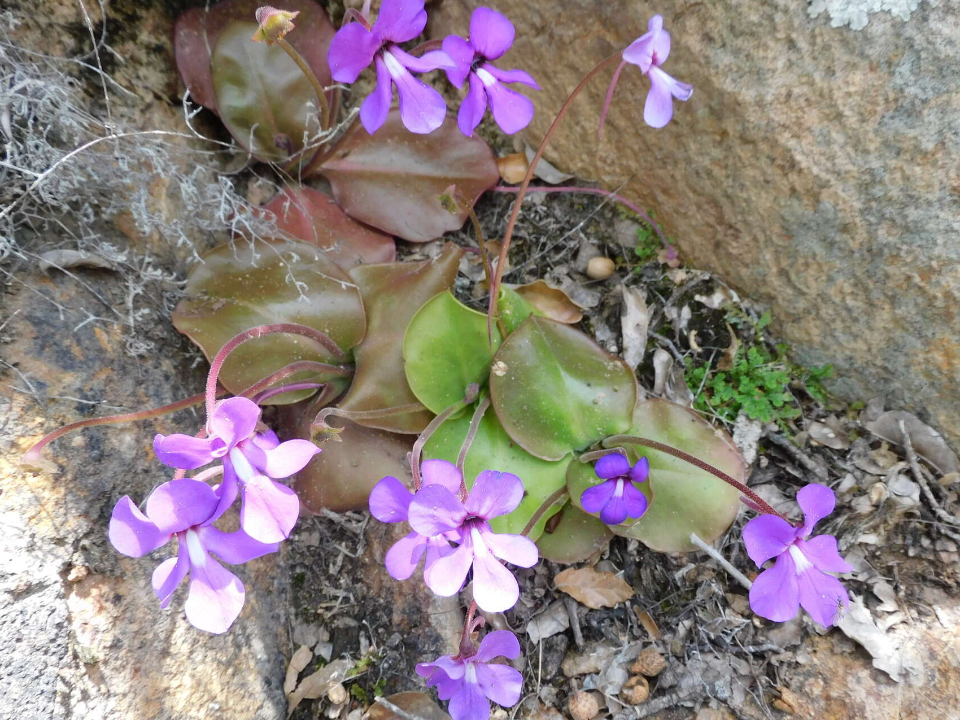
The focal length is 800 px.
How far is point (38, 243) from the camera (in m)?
0.235
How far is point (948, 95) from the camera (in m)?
0.218
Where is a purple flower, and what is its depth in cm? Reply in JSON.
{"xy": [192, 553], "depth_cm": 18.7}
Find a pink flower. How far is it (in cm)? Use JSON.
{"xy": [797, 563], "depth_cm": 20.5}
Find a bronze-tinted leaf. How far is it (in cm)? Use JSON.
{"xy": [269, 301], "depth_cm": 25.4}
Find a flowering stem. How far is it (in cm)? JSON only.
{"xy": [526, 183], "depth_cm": 23.6}
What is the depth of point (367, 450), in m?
0.255
